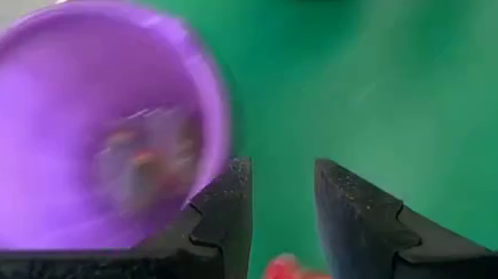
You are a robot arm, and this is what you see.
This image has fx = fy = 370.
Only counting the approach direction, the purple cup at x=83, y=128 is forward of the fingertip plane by 0.192 meters.
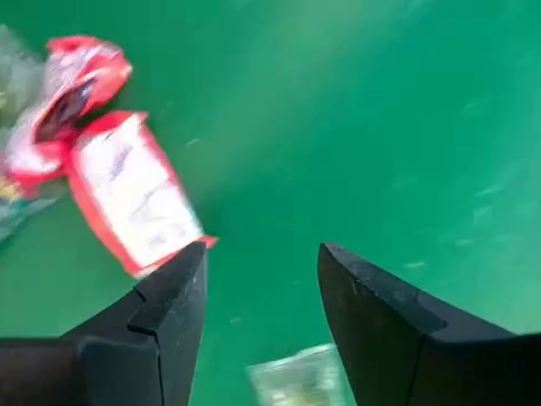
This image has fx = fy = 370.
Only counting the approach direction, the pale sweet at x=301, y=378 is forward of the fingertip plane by 0.033 meters.
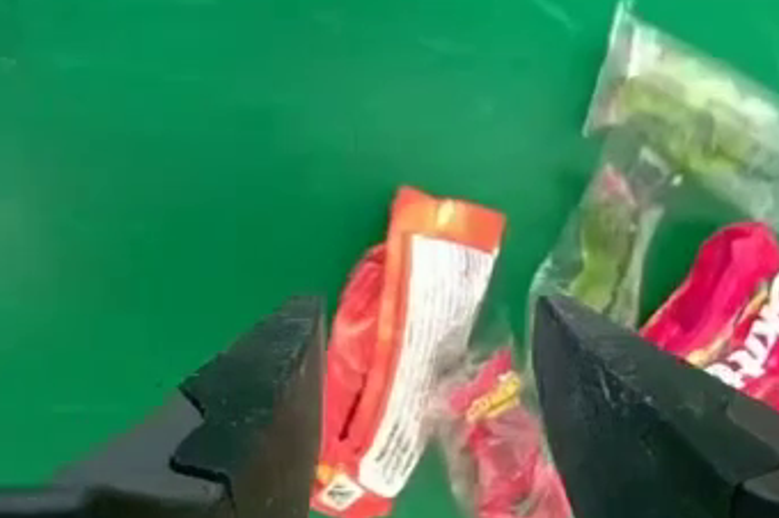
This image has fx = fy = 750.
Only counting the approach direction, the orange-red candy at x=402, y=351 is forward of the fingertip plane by 0.066 meters.
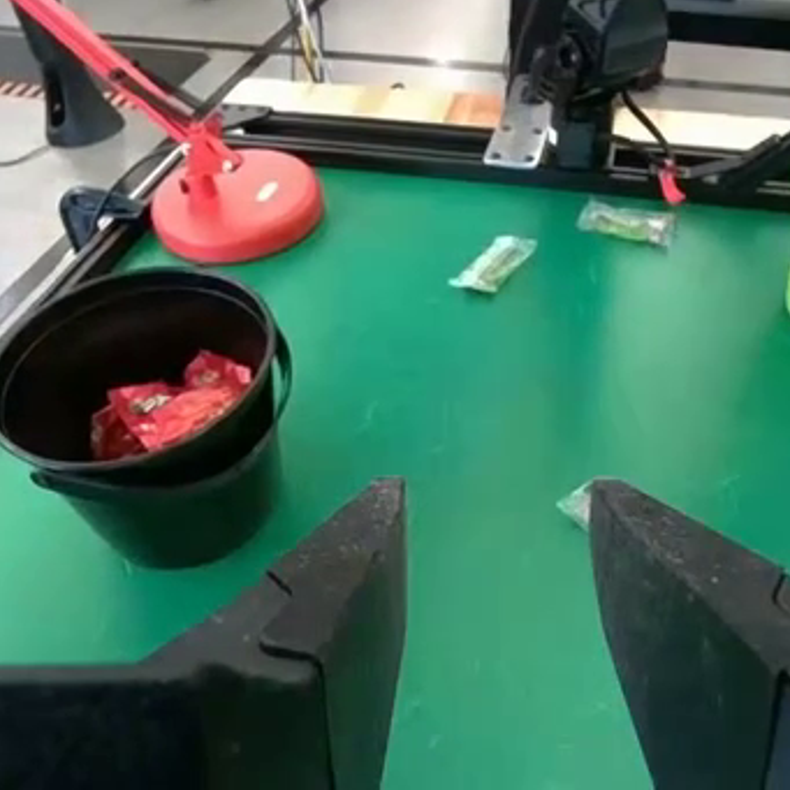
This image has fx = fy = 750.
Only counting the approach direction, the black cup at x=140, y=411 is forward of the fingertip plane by 0.292 meters.
